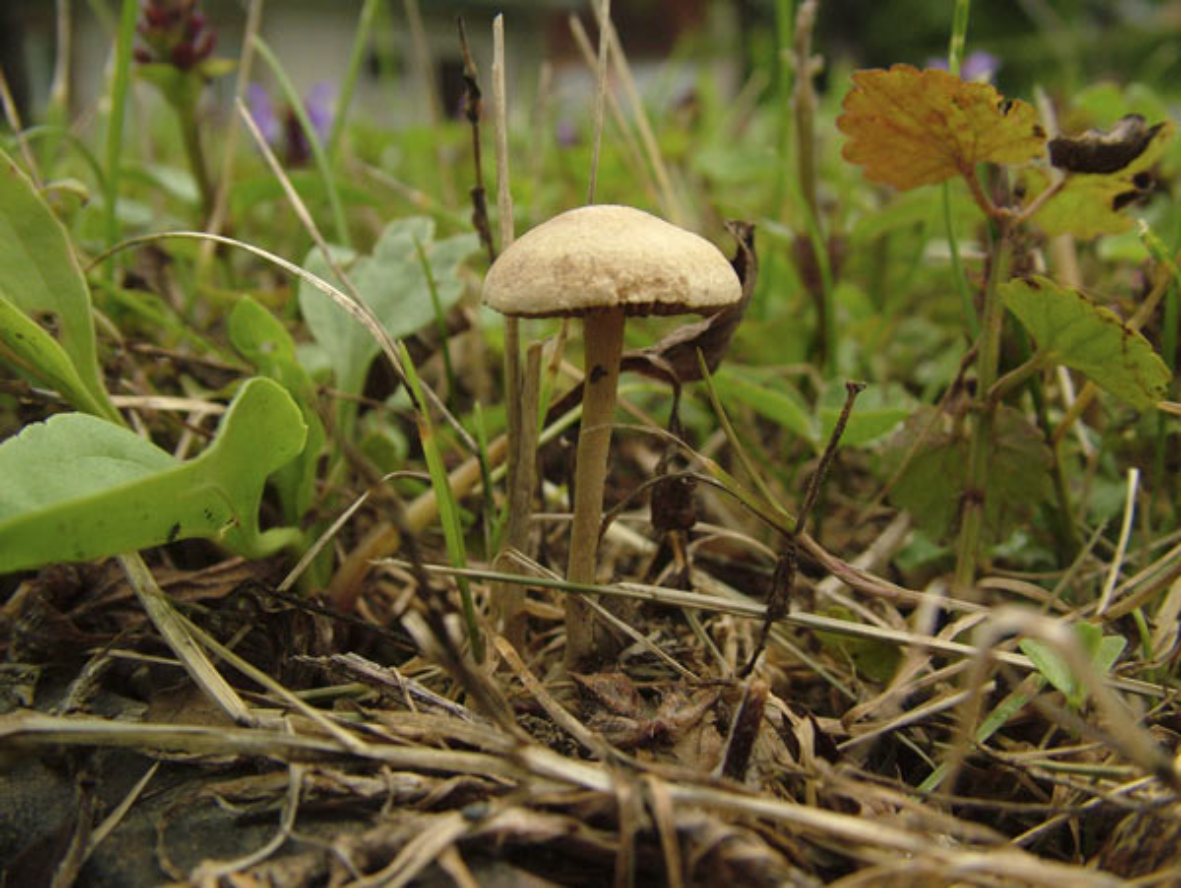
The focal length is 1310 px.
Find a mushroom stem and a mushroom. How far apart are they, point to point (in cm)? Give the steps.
Mushroom stem: pixel (593, 475), depth ≈ 15.6 cm
Mushroom: pixel (603, 296), depth ≈ 13.6 cm
Difference in the image plane ≈ 1.9 cm
Depth difference = 15.6 - 13.6 = 2.0 cm
Distance = √(difference in the image plane² + depth difference²) = √(1.9² + 2.0²) = 2.8 cm
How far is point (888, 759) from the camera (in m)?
0.154
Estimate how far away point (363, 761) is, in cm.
13.6
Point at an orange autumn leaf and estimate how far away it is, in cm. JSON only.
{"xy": [932, 126], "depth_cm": 16.4}
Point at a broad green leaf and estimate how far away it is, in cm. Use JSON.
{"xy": [298, 386], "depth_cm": 17.2}
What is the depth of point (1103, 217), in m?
0.171
